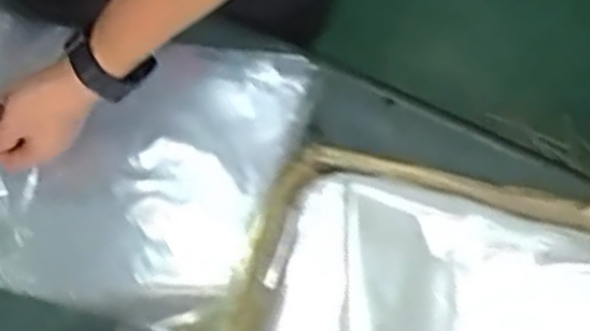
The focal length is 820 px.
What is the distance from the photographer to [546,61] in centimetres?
165.8

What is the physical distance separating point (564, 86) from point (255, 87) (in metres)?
1.044

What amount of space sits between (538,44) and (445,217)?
1.020m

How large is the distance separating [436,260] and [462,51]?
0.954m

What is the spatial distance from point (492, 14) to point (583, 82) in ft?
0.703

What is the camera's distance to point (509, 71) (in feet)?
5.358

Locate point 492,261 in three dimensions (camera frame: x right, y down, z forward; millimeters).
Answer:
(177, 87, 775)

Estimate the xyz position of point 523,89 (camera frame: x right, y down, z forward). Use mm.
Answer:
(432, -146, 1631)

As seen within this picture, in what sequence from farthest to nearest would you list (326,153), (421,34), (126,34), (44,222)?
(421,34)
(44,222)
(326,153)
(126,34)

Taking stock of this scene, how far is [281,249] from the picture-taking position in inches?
29.01

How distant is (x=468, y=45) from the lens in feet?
5.331

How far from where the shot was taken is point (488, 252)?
76.3 centimetres

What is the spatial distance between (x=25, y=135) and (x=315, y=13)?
300 mm

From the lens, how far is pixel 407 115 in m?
0.795

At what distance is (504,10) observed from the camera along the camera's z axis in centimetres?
166.6

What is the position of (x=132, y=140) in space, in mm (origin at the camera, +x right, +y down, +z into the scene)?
(-149, -23, 741)

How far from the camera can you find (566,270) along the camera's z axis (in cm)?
77.7

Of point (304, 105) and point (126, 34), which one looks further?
point (304, 105)

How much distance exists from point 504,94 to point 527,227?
2.978ft

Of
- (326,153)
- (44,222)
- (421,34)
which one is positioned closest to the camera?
(326,153)

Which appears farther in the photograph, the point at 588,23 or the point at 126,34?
the point at 588,23

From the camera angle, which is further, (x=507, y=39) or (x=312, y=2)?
(x=507, y=39)

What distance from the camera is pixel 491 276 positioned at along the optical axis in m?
0.776
